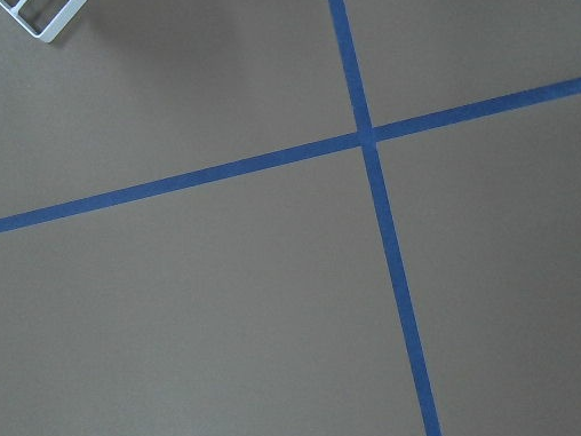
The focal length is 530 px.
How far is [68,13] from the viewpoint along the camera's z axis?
14.31 inches

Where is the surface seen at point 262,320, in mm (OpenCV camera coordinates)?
(-20, 72, 371)

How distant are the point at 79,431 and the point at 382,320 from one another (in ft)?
0.779

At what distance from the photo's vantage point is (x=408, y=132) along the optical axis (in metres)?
0.355

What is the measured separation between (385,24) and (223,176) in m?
0.147

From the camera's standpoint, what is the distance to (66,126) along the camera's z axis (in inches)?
14.73

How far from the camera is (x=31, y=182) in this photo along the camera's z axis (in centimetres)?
37.9

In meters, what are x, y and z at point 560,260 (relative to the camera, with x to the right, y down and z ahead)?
(0.174, 0.027, 0.352)

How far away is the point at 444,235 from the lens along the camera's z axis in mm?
357

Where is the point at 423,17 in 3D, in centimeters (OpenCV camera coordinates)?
(8.6, -13.0, 35.0)

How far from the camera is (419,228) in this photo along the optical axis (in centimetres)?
35.8

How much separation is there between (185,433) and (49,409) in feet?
0.345

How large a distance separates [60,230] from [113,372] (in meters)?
0.111

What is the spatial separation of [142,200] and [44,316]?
0.115 metres

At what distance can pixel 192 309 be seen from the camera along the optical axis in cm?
37.5

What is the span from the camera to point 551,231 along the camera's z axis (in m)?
0.351

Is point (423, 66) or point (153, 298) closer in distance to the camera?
point (423, 66)

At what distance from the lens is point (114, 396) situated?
38.4 cm

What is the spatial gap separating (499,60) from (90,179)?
287 mm

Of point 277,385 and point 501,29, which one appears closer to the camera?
point 501,29
